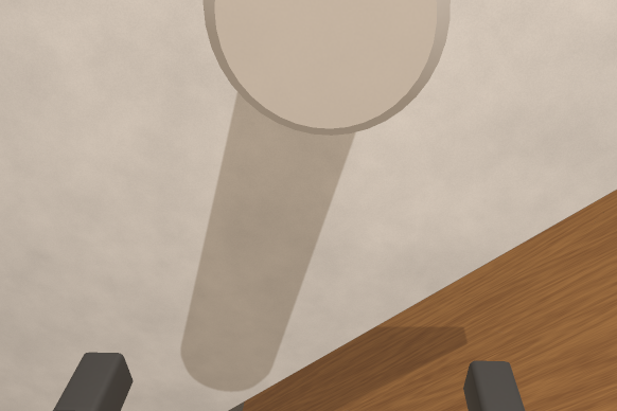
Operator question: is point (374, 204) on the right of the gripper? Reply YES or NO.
YES

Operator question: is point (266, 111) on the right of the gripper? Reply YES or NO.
NO

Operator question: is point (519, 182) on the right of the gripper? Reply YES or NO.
YES

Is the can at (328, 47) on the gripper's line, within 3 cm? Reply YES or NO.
NO

